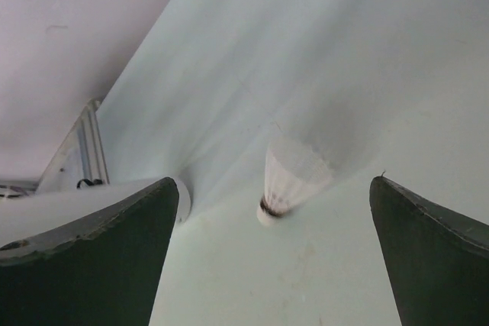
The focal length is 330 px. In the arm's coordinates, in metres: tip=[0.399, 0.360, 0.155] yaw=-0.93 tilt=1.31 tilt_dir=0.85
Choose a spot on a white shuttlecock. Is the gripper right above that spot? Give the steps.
White shuttlecock: at (298, 173)
Going straight down, the gripper lands at: (389, 216)
Gap right in the image: about -0.055 m
Gap up in the image: about 0.035 m
Image right, in the arm's axes = (cos(yaw), sin(yaw)) = (cos(-0.93), sin(-0.93)) = (0.598, -0.802)
Image up, in the arm's axes = (-sin(yaw), cos(yaw)) = (0.802, 0.598)
Move = gap right * image right + gap up * image up = -0.055 * (0.598, -0.802) + 0.035 * (0.802, 0.598) = (-0.005, 0.065) m
Target = tip + move = (0.399, 0.360) + (-0.005, 0.065) = (0.394, 0.425) m
Distance to move = sqrt((-0.005)^2 + 0.065^2) = 0.065 m
Lined up (within 0.02 m)? 0.065 >= 0.02, so no
